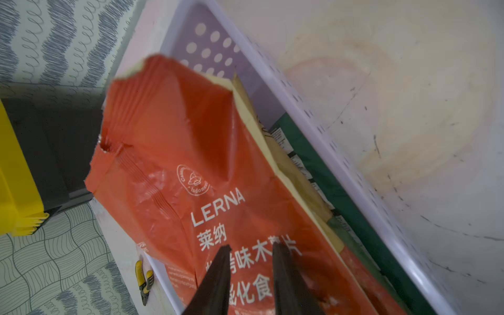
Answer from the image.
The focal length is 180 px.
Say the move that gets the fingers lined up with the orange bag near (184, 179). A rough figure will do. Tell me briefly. Move 4 cm left and 2 cm up to align with the orange bag near (184, 179).
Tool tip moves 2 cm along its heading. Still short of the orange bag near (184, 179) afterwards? yes
